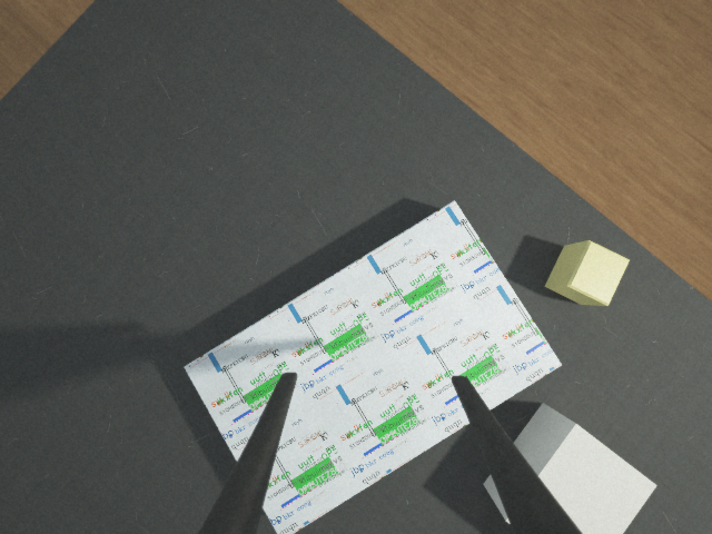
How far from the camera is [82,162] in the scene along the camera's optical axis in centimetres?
24.7

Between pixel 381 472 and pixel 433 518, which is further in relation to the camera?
pixel 433 518

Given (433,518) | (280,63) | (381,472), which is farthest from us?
(280,63)

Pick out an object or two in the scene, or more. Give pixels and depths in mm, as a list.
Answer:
- box (374, 365): 207 mm
- block (580, 474): 190 mm

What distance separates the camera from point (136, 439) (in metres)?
0.232

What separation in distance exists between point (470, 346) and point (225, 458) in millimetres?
179

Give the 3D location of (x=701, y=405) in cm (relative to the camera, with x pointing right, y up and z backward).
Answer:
(22.8, -9.1, -22.5)

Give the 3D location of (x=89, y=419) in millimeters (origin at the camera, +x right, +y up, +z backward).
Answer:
(-183, -105, -234)

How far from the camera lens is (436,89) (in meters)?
0.244

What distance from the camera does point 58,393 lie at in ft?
0.774

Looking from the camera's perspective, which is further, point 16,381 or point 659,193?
point 659,193

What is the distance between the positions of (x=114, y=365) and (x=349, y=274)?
0.178 metres

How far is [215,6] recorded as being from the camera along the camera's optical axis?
0.253 meters

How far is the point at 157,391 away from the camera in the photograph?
0.769 feet

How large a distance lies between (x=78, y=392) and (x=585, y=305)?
35.3cm

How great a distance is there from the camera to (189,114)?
248 millimetres

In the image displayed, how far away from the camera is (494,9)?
1.006 m

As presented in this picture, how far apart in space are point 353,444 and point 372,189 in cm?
16.5
